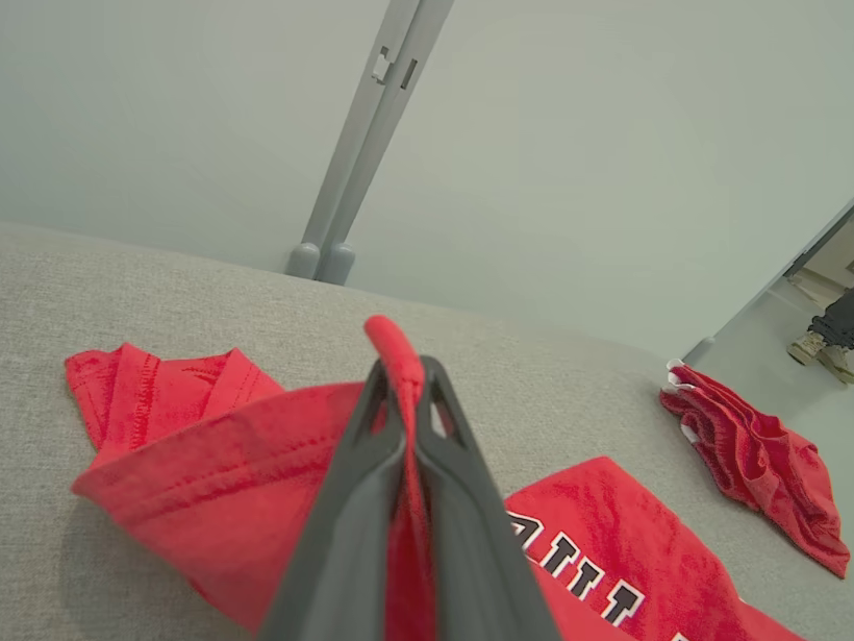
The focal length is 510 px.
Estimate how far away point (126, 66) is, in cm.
49.2
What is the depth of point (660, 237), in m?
0.874
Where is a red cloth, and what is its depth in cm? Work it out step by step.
Position in the image: (762, 461)
Endpoints: (736, 499), (787, 429)
Size in pixels = sqrt((787 - 736)**2 + (499 - 429)**2) = 87 px
True size ~ 6.6 cm
Depth = focal length * true size / size in pixels = 510 * 6.6 / 87 = 38.7 cm
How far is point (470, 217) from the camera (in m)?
0.742
